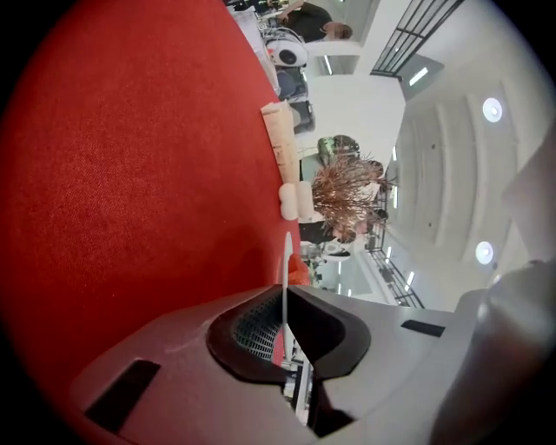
sensor-to-spot at pixel x=272, y=157 distance (mm): 270
the spot at pixel x=340, y=105 camera range (mm): 2129
distance from camera to the spot at pixel x=389, y=219 (mm): 4396
estimated depth of the spot at pixel x=248, y=136 (mm): 162
lens-to-spot at pixel x=249, y=108 distance (mm): 167
